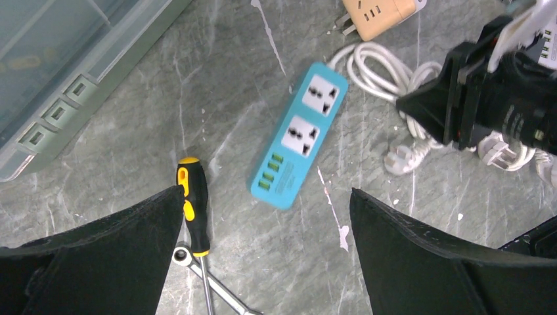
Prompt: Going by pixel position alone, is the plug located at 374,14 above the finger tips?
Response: Yes.

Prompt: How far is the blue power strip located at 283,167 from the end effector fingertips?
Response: 15.3 cm.

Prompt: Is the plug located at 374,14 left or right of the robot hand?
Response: Right.

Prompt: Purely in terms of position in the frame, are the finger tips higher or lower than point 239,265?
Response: Higher.

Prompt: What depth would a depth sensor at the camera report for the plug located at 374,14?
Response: 30.4 cm.

